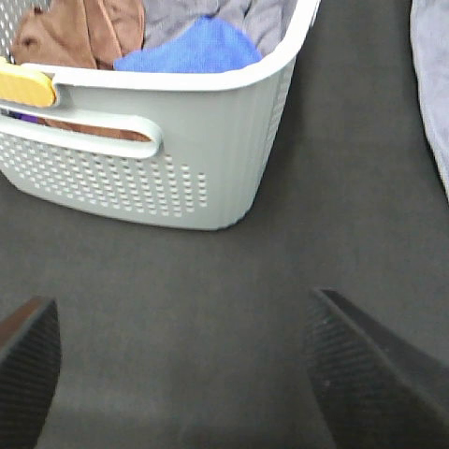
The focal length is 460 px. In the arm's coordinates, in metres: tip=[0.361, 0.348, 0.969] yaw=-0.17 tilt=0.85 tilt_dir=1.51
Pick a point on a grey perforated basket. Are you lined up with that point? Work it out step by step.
Grey perforated basket: pixel (161, 179)
Spot straight below the gripper: (210, 401)
Error right in the picture: about -0.026 m
Error up in the picture: about 0.135 m
Picture right, in the arm's axes = (cos(yaw), sin(yaw)) = (cos(-0.17), sin(-0.17)) = (0.986, -0.169)
Picture up, in the arm's axes = (-sin(yaw), cos(yaw)) = (0.169, 0.986)
Move = error right * picture right + error up * picture up = -0.026 * (0.986, -0.169) + 0.135 * (0.169, 0.986) = (-0.003, 0.138) m
Target = tip + move = (0.361, 0.348) + (-0.003, 0.138) = (0.358, 0.486) m
Distance to move = sqrt((-0.003)^2 + 0.138^2) = 0.138 m
Lined up (within 0.02 m)? 0.138 >= 0.02, so no
